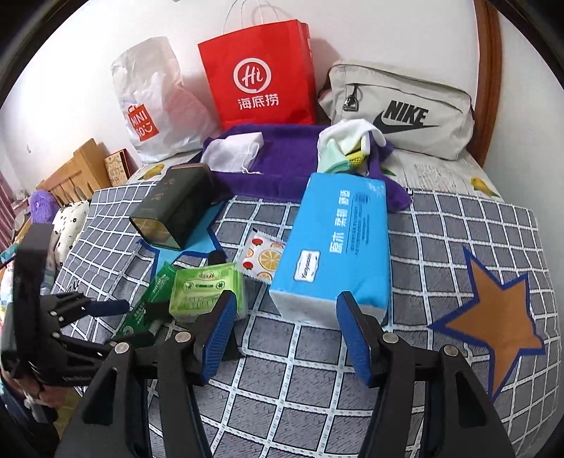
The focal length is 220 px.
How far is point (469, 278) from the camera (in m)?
0.181
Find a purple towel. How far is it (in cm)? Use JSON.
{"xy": [286, 159], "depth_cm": 37.2}
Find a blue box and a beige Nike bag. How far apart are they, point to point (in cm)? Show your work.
Blue box: pixel (337, 248), depth ≈ 16.4 cm
Beige Nike bag: pixel (423, 116), depth ≈ 31.1 cm
Gap across the image ≈ 33.6 cm
Depth gap = 31.1 - 16.4 = 14.7 cm
Total distance = sqrt(gap across the image^2 + depth gap^2) = sqrt(33.6^2 + 14.7^2) = 36.7 cm
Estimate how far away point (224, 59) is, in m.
0.333
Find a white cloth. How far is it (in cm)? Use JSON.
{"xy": [233, 155], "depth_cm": 37.6}
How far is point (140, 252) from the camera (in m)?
0.273
